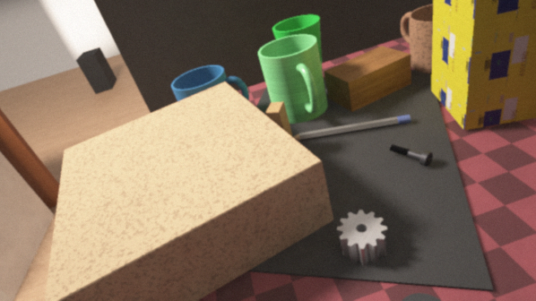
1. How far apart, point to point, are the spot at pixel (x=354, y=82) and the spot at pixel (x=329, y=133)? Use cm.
7.7
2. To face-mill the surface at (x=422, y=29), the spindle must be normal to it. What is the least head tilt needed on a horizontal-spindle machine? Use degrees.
0
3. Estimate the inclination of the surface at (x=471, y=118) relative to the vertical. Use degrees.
0
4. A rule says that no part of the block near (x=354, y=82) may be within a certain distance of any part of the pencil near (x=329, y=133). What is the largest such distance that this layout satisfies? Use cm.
4.2
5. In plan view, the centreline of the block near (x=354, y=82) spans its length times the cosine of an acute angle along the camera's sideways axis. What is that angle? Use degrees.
25
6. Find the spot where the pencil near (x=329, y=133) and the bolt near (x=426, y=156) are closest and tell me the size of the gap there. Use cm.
4.5
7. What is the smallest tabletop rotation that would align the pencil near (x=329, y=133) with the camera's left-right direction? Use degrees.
4
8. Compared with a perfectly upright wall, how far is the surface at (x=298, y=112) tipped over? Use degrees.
0
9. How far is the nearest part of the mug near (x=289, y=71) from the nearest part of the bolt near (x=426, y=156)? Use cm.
10.1
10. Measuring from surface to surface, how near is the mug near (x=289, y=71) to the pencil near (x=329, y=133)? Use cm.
2.3
